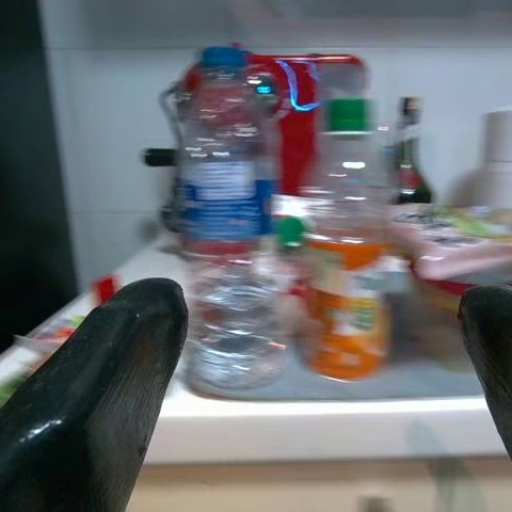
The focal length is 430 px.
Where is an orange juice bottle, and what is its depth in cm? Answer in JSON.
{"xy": [348, 330], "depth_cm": 28.0}
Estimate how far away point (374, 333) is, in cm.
28.6
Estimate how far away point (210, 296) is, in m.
0.27
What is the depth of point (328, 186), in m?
0.27
